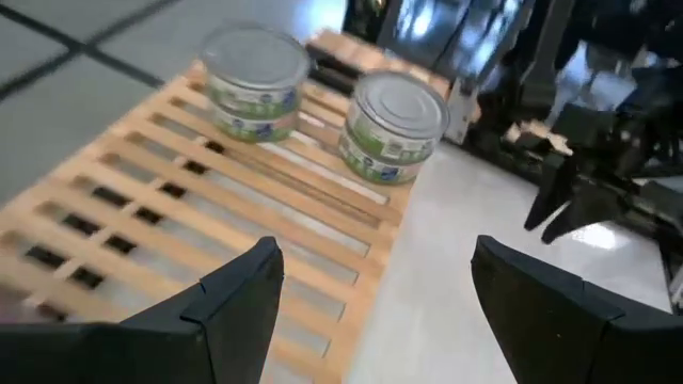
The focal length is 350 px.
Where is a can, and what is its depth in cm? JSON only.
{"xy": [397, 121], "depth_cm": 27.0}
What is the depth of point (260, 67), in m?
0.268
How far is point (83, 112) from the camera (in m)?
1.400
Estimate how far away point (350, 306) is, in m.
0.244
